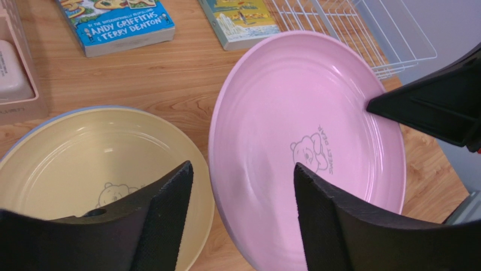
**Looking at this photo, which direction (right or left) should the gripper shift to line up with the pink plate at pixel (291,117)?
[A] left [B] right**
B

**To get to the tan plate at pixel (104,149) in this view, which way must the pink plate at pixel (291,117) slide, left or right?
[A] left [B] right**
A

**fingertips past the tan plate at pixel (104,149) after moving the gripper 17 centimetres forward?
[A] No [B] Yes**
B

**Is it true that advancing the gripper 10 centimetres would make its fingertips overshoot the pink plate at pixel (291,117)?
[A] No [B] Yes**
B

